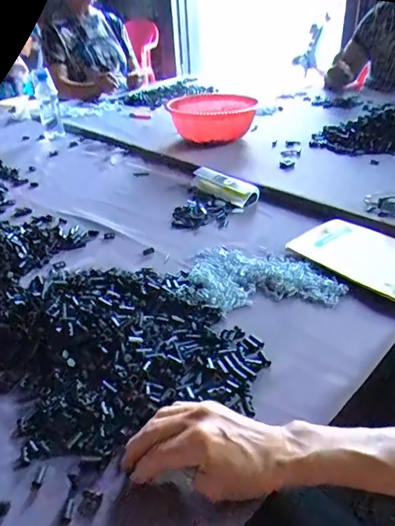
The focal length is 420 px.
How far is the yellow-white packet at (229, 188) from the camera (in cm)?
83.1
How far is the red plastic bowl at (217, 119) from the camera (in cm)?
106.8
